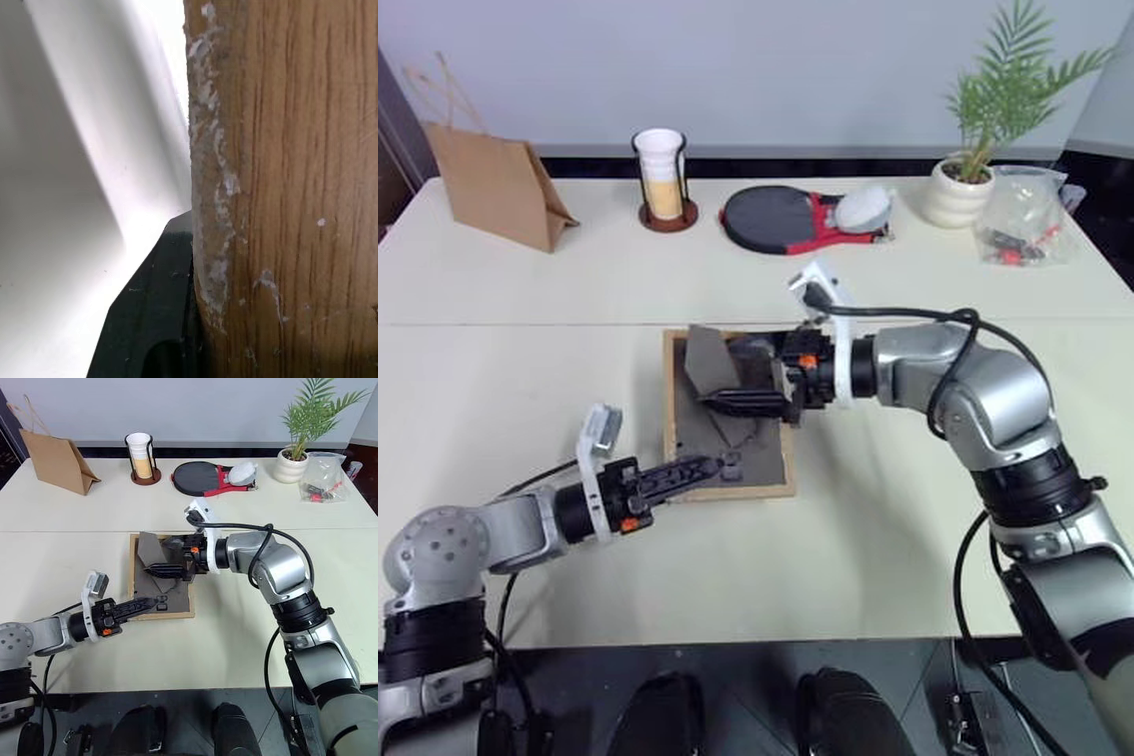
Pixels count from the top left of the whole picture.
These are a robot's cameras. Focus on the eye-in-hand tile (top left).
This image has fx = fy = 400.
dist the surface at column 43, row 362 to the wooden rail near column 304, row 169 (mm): 103
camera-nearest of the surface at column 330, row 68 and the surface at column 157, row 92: surface at column 330, row 68
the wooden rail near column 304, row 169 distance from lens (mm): 56
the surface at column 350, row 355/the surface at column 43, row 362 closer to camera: surface at column 350, row 355
